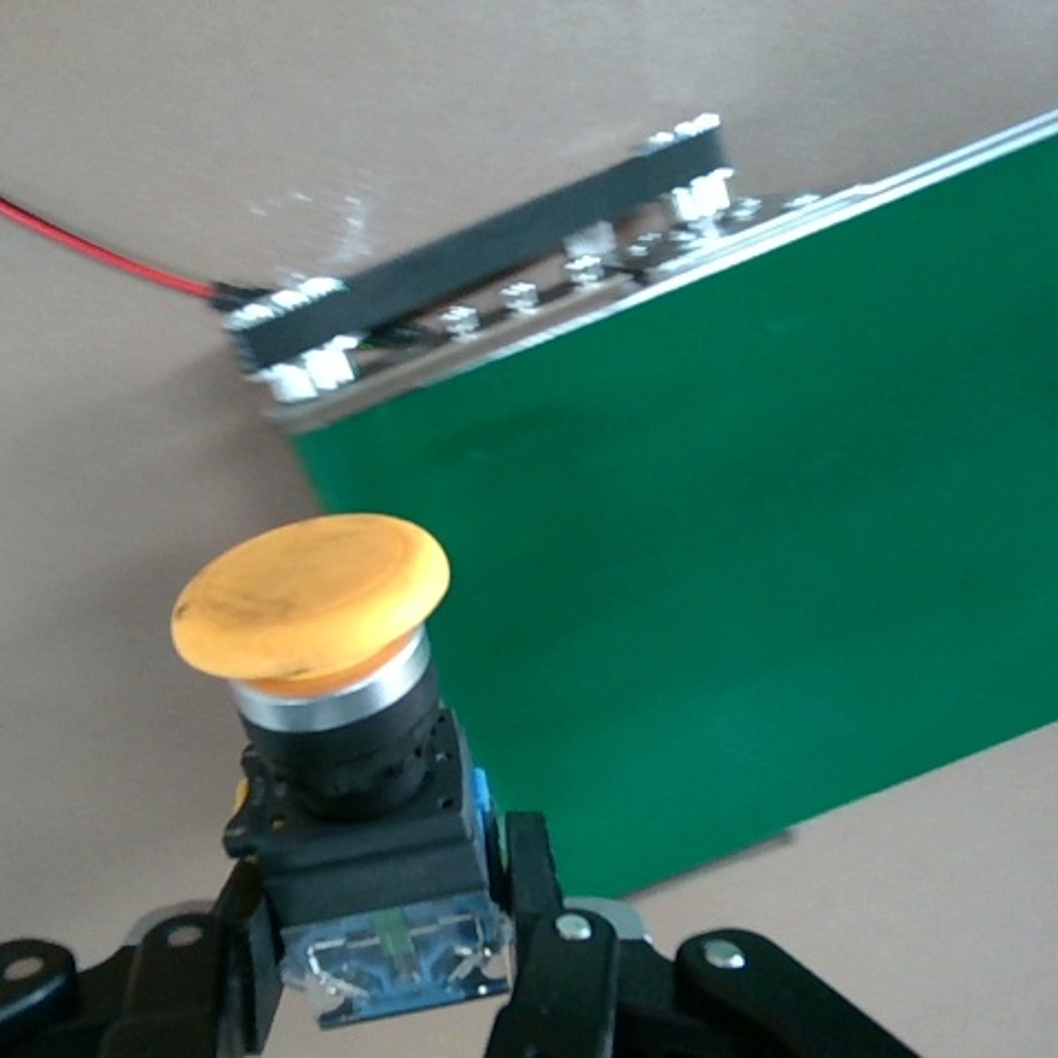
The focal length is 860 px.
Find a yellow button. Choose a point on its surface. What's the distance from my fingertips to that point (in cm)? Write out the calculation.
Where the fingertips would meet: at (403, 861), depth ≈ 16.4 cm
Yellow button: at (300, 611), depth ≈ 11.0 cm
Forward = object depth − fingertip depth = 11.0 − 16.4 = -5.4 cm
Right of the fingertips ≈ -1.0 cm
Down from the fingertips ≈ -5.3 cm
Distance = √(forward² + right² + down²) = √((-5.4)² + (-1.0)² + (-5.3)²) = 7.6 cm
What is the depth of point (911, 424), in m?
0.195
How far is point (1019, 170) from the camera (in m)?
0.178
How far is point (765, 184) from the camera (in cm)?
24.0
